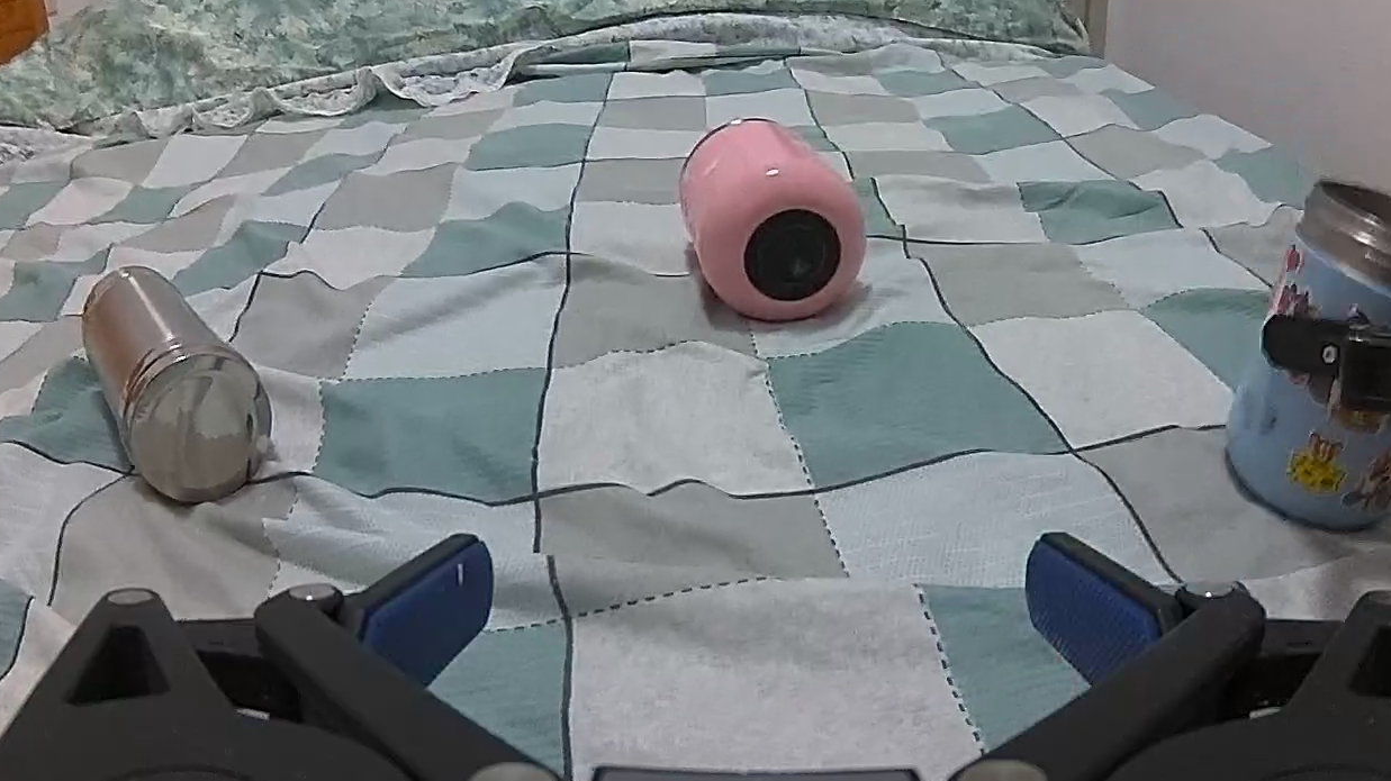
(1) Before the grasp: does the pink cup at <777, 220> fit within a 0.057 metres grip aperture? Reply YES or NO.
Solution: NO
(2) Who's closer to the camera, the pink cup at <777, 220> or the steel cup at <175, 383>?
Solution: steel cup
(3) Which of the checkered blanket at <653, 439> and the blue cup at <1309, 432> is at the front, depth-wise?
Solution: blue cup
